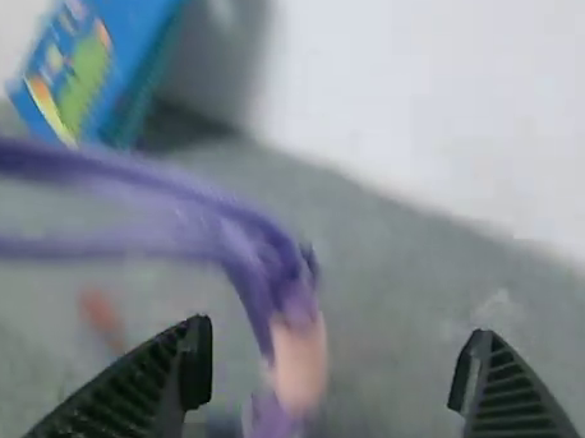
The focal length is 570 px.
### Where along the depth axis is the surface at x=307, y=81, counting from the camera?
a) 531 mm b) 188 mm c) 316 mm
a

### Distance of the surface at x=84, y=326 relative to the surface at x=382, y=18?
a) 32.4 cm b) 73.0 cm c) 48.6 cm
a

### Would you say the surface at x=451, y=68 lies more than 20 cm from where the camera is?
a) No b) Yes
b

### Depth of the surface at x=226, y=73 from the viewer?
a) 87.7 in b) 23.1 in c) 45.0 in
b

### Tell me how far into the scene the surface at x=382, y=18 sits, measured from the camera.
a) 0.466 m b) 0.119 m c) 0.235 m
a

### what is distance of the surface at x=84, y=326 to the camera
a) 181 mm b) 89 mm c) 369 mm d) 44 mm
c

